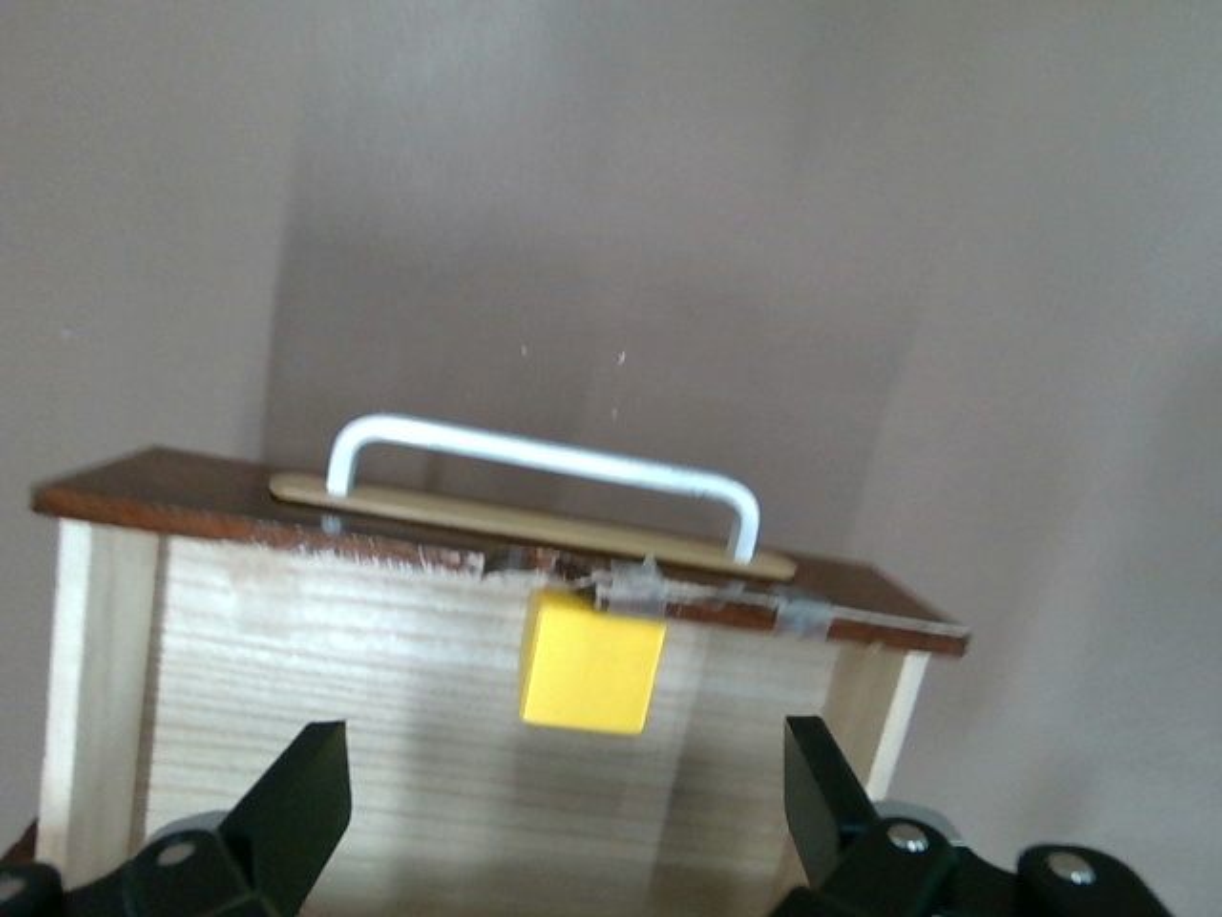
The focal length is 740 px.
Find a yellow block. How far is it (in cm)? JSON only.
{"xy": [587, 673], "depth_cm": 27.2}
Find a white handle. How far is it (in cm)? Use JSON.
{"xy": [375, 428], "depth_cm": 26.7}
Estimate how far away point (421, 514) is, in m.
0.266
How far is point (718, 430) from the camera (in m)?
0.432
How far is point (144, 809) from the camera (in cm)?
31.8
